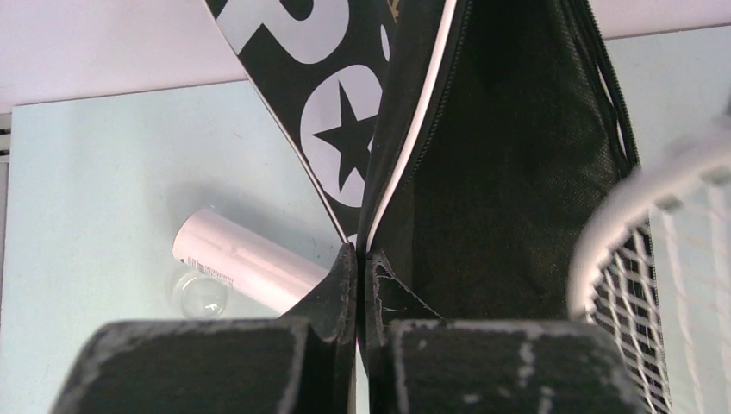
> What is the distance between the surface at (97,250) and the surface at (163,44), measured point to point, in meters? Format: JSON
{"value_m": 0.254}
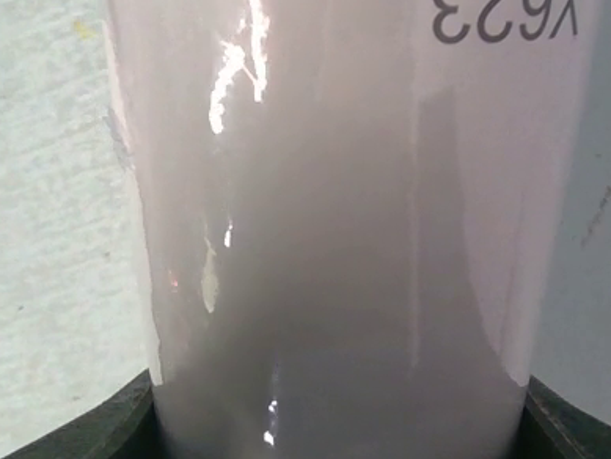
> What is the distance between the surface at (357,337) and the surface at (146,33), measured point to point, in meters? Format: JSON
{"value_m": 0.037}
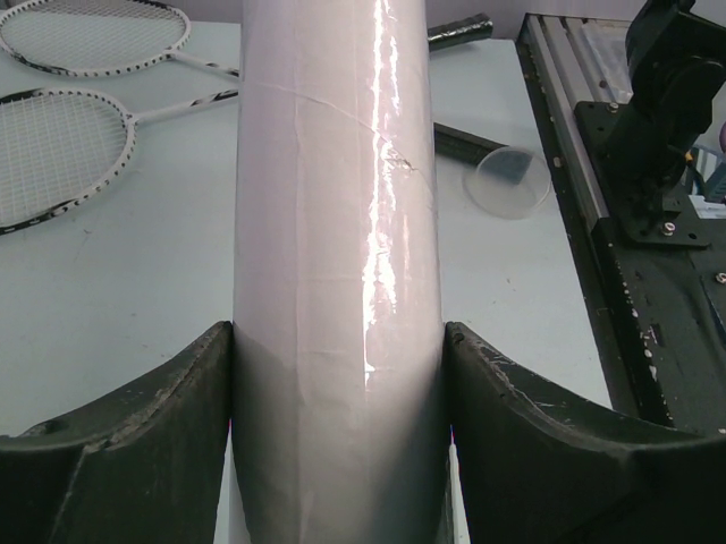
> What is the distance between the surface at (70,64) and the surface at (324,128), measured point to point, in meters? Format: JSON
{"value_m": 0.556}
